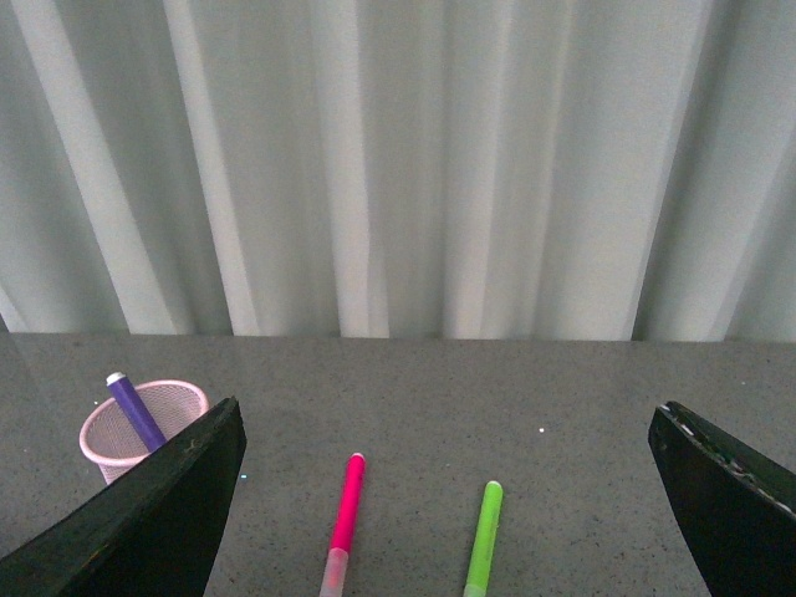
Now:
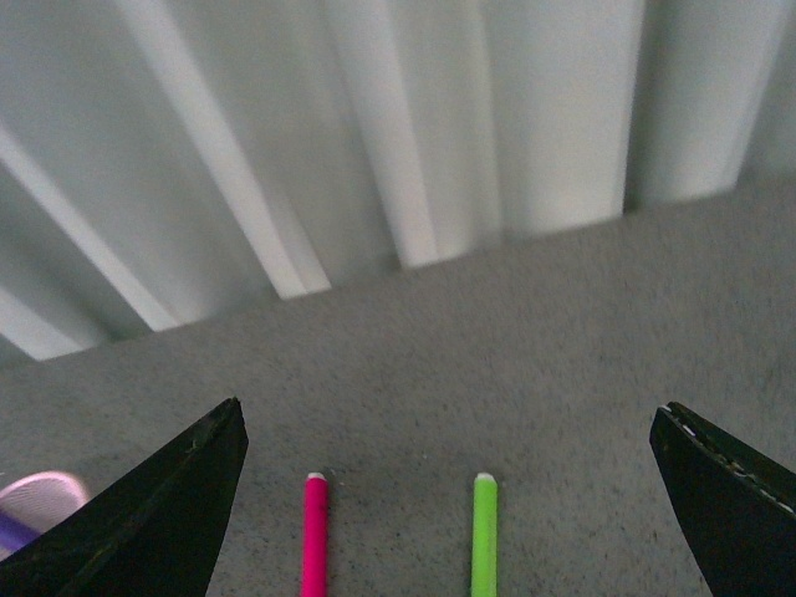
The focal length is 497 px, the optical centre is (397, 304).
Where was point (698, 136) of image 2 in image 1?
[697, 294]
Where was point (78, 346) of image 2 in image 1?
[175, 330]
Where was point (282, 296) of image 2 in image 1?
[346, 336]
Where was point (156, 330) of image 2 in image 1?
[238, 334]
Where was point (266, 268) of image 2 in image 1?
[344, 308]
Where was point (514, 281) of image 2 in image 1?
[538, 365]
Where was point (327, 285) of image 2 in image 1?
[387, 335]
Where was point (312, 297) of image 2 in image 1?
[373, 341]
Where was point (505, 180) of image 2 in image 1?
[544, 293]
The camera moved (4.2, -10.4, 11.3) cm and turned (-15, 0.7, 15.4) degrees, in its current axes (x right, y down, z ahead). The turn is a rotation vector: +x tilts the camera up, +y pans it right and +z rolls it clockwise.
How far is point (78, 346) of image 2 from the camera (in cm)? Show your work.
In image 1: (175, 330)
Lens distortion: small
With the camera's turn undone = (175, 330) rotated by (15, -0.7, -15.4) degrees = (164, 260)
Disparity in x = 164 - 78 = 86 px
Pixels from centre = 164 - 397 = -233 px
Depth = (focal length * move right - pixels from centre * move ahead) / disparity = (497 * 4.2 - (-233) * 11.3) / 86 = (2087.4 - (-2632.9)) / 86 = 4720.3 / 86 = 54.9 cm
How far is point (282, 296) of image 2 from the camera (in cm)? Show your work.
In image 1: (346, 336)
Lens distortion: small
With the camera's turn undone = (346, 336) rotated by (15, -0.7, -15.4) degrees = (332, 220)
Disparity in y = 220 - 296 = -76 px
Pixels from centre = 220 - 304 = -84 px
Depth = (focal length * move down - pixels from centre * move ahead) / disparity = (497 * (-10.4) - (-84) * 11.3) / (-76) = (-5168.8 - (-949.2)) / (-76) = -4219.6 / (-76) = 55.5 cm
